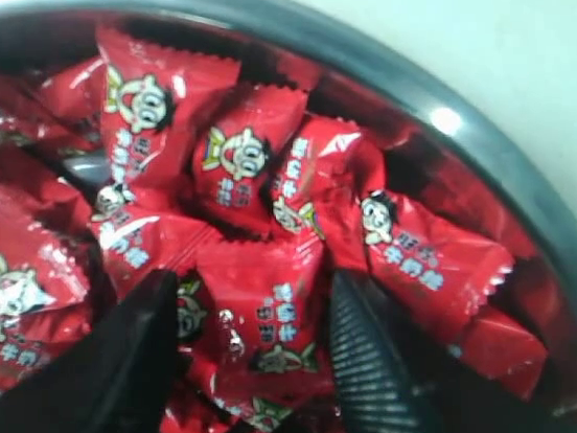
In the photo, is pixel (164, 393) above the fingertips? No.
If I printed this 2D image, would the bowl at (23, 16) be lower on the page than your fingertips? No.
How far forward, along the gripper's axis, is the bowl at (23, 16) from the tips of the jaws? 6 mm forward.
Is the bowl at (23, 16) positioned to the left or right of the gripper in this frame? Looks like left.
